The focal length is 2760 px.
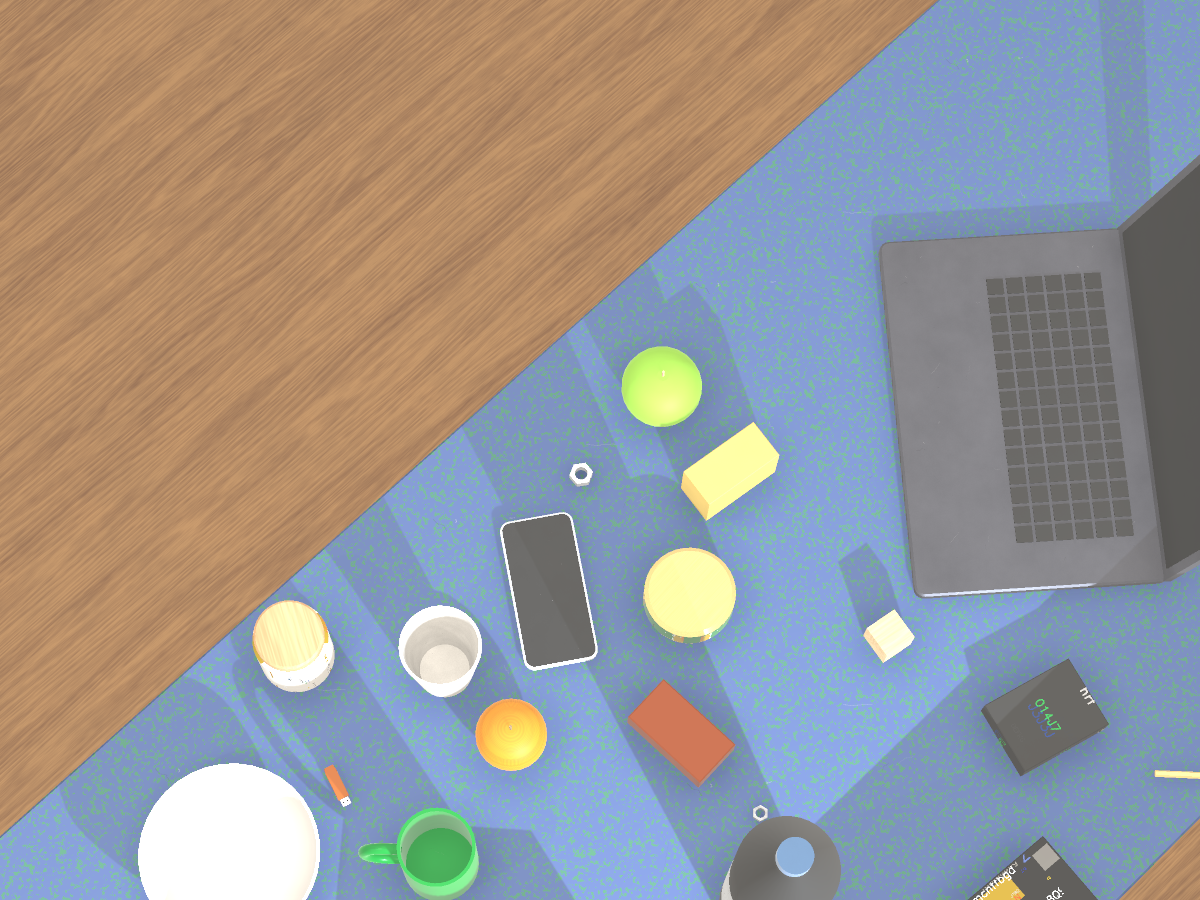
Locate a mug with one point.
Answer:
(431,854)

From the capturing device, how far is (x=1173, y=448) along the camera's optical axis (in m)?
2.562

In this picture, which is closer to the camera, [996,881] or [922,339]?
[996,881]

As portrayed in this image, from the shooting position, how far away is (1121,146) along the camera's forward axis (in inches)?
107.02

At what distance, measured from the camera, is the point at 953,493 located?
260.3 centimetres

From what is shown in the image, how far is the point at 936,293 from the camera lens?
2.659 metres

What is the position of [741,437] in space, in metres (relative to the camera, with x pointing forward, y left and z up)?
(2.567, -0.131, 0.012)

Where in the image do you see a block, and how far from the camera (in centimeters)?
[681,733], 251.6 centimeters

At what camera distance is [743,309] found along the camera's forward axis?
2.665 meters

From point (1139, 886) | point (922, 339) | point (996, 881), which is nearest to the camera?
point (996, 881)

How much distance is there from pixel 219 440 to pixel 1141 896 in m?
1.240

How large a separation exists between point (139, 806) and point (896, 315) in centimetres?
84.9

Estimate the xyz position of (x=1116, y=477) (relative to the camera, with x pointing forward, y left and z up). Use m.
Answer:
(2.609, -0.488, -0.026)

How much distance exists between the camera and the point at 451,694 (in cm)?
253.5

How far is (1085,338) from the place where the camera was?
264.7 centimetres

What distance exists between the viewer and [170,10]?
356.7 centimetres

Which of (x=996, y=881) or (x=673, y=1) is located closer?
(x=996, y=881)

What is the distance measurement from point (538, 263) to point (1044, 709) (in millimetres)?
1164

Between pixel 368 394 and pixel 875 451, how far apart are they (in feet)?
3.186
